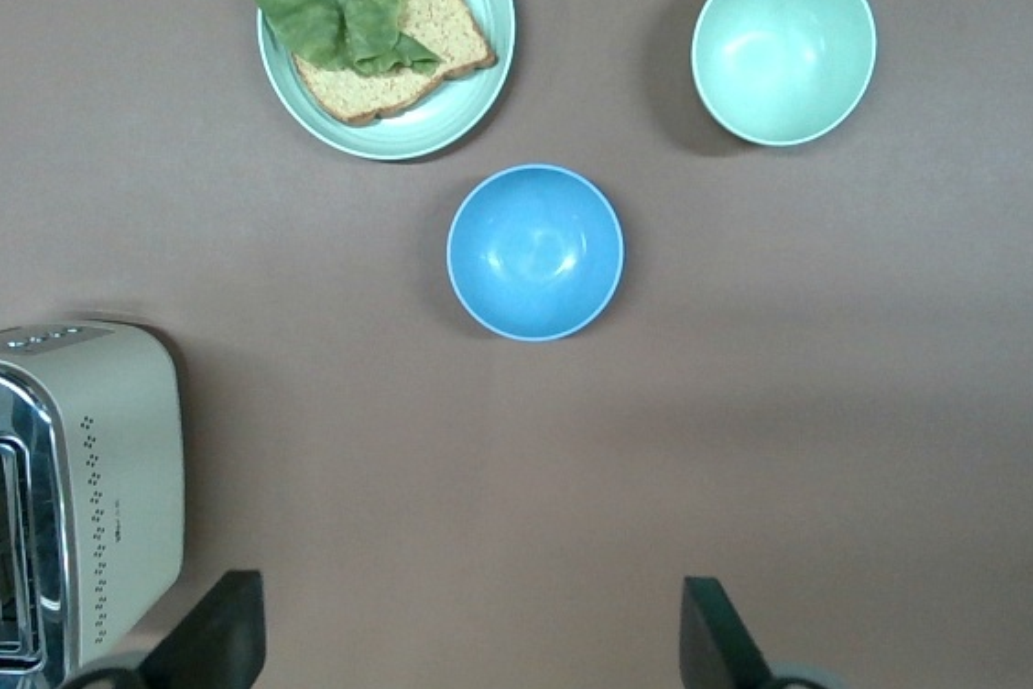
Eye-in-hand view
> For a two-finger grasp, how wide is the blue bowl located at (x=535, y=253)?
The breadth of the blue bowl located at (x=535, y=253) is about 138 millimeters.
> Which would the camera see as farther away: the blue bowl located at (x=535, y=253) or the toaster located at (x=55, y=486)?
Checking the blue bowl located at (x=535, y=253) against the toaster located at (x=55, y=486), the farther from the camera turns out to be the blue bowl.
